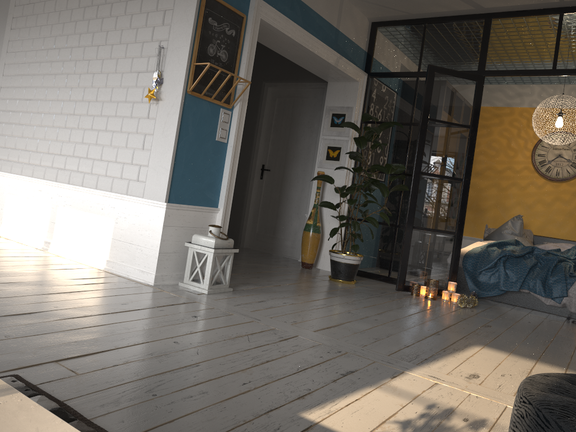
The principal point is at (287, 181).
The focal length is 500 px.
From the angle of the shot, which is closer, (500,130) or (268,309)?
(268,309)

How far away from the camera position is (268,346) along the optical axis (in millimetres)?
2522

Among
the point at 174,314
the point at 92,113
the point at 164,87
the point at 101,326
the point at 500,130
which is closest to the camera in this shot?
the point at 101,326

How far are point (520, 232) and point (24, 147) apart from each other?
19.2 feet

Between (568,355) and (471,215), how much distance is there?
449 centimetres

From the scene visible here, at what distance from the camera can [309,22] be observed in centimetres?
486

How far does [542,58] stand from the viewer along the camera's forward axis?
4897 mm

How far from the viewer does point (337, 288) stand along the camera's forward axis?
15.1 feet

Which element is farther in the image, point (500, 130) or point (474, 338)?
point (500, 130)

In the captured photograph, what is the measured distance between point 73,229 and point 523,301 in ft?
14.6

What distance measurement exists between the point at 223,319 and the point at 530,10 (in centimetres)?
432

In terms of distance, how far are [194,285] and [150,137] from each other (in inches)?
45.0

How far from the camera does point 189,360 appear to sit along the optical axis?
7.04 ft

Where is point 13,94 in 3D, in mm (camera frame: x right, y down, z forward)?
(-2697, -861, 4884)

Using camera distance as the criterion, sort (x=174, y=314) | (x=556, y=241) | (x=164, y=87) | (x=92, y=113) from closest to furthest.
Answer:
(x=174, y=314) < (x=164, y=87) < (x=92, y=113) < (x=556, y=241)

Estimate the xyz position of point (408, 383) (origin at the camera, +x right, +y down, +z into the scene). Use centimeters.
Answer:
(55, 92, 228)

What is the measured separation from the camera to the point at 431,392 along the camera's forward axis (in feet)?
7.26

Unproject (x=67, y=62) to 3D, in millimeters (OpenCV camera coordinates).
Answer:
(-1965, -1062, 4430)

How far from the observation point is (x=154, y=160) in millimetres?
3664

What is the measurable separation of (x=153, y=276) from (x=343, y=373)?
5.76 feet

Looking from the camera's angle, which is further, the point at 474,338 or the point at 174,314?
the point at 474,338

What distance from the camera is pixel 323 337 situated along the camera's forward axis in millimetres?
2841

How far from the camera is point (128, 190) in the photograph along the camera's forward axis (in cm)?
378
